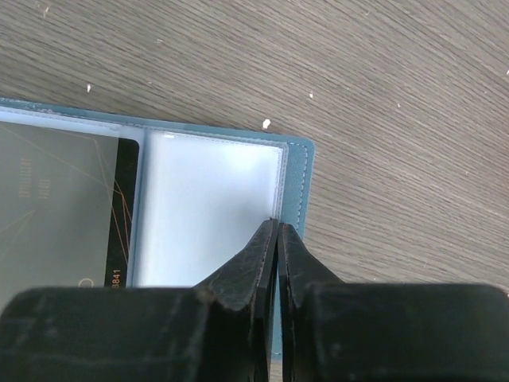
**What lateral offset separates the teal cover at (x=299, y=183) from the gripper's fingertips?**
The horizontal offset in the image from the tool tip to the teal cover at (x=299, y=183) is 0.012 meters right.

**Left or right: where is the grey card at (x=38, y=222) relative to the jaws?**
In the photo, the grey card at (x=38, y=222) is found to the left of the gripper.

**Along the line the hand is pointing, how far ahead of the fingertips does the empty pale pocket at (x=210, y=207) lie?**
For the fingertips to be even with the empty pale pocket at (x=210, y=207), the arm must advance 0.016 meters.

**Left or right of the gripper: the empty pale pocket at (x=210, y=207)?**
For alignment with the empty pale pocket at (x=210, y=207), the direction of travel is left.

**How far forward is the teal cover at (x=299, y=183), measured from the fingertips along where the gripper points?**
The remaining forward travel before the fingers are even with the teal cover at (x=299, y=183) is 0.036 meters.

